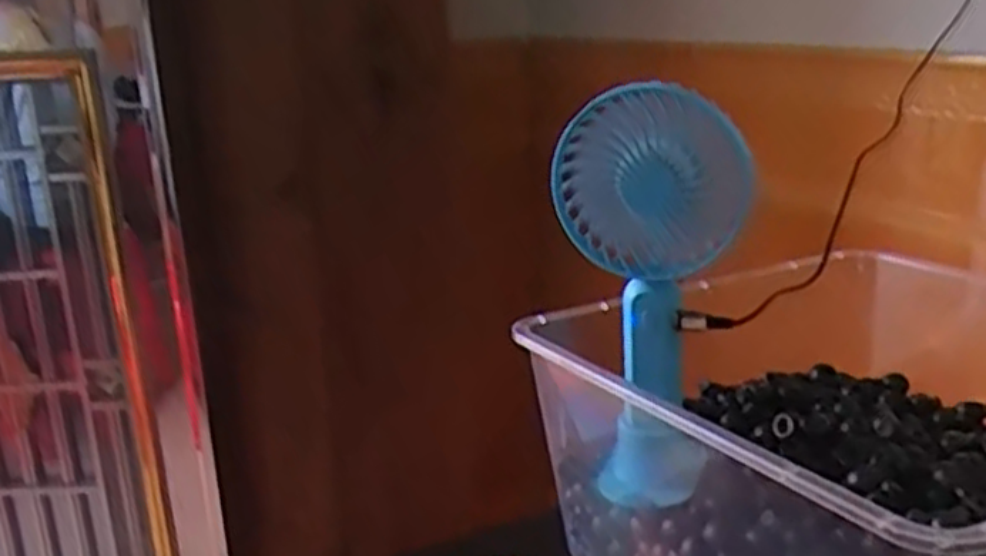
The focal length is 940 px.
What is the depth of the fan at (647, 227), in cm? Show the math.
Edges: (617, 85), (685, 500)
Physical span ≈ 22.7 cm
Span in pixels = √((685 - 617)² + (500 - 85)²) = 421 px
Depth = focal length · physical span / span in pixels = 940 · 22.7 / 421 = 50.7 cm
